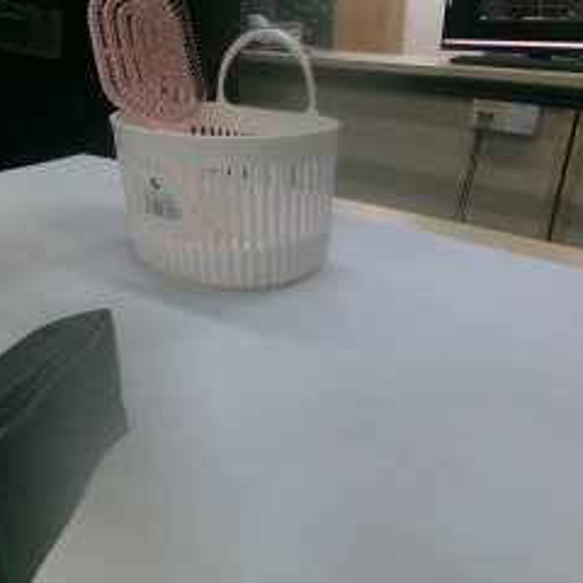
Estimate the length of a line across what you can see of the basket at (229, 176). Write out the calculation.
True span ≈ 14.0 cm
Edges: (125, 185), (337, 144)
Span in pixels = √((337 - 125)² + (185 - 144)²) = 216 px
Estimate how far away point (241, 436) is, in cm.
22.8
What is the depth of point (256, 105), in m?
1.686
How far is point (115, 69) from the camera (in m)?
0.361
